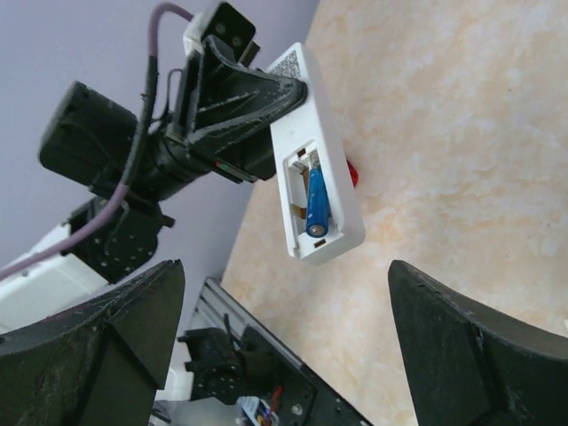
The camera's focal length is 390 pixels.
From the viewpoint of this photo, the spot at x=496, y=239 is 37.3 cm away.
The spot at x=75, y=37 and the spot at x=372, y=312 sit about 61.9 cm from each other.
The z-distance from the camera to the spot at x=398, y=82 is 53.5 cm.
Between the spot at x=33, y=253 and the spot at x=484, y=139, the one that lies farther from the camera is the spot at x=484, y=139.
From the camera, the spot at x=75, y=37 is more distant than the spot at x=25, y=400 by 55.9 cm.
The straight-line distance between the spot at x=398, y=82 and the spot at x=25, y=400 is 55.7 cm.
